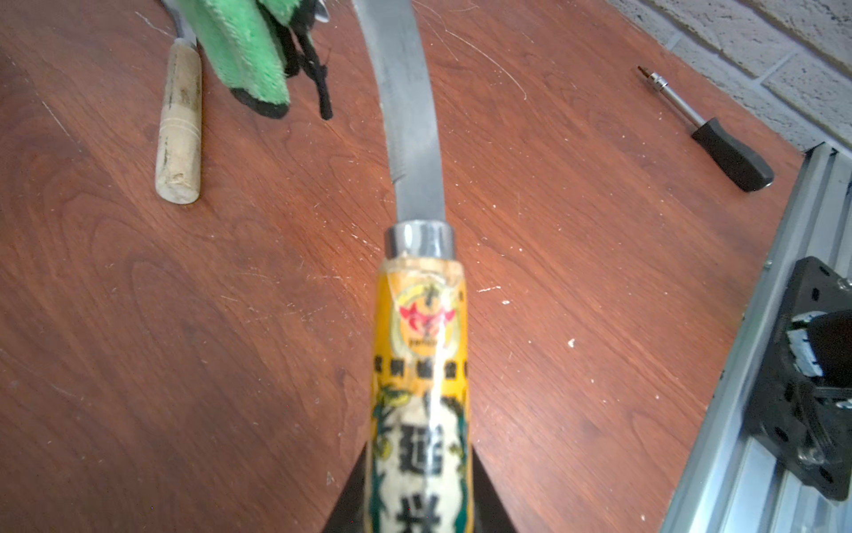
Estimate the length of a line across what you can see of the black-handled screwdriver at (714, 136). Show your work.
Actual size ~ 17.3 cm
Endpoints: (646, 68), (764, 186)
Apparent size = sqrt((764 - 646)**2 + (186 - 68)**2) = 167 px
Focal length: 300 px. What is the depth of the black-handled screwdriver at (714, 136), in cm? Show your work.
Distance = focal length * actual size / apparent size = 300 * 17.3 / 167 = 31.1 cm
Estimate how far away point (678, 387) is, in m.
0.23
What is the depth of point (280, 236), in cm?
21.1
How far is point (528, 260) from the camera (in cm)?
24.1
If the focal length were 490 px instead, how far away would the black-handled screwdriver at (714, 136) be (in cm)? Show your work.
Distance = focal length * actual size / apparent size = 490 * 17.3 / 167 = 50.8 cm
